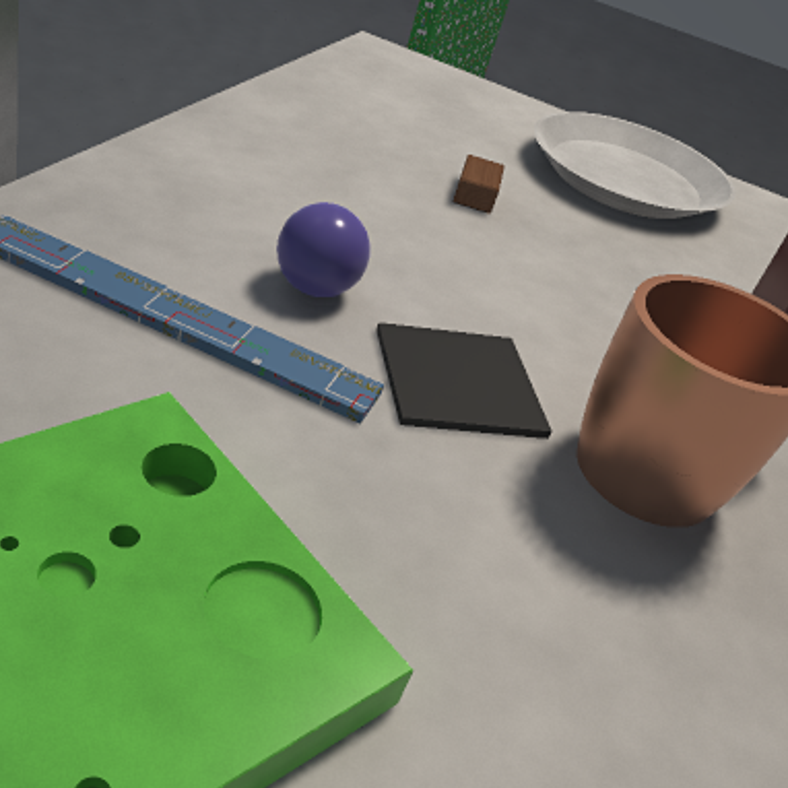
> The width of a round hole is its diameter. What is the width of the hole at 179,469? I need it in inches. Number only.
1.1
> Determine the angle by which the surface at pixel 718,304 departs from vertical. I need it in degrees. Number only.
0
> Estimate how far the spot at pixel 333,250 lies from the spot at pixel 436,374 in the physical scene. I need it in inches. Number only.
3.1
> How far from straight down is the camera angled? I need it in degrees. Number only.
53
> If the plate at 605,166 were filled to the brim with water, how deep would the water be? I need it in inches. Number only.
0.6
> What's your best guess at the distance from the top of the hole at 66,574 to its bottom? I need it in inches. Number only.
0.2
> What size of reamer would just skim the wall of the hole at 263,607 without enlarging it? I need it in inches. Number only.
1.5
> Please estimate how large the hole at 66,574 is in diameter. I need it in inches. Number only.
0.7
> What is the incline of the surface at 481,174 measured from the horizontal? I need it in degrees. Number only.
2
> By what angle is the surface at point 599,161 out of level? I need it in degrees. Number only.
0
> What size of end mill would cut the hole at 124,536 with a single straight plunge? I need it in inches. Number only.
0.4
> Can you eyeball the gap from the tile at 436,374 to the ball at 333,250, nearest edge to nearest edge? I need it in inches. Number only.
0.9
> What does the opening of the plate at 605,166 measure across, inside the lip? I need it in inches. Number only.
5.8
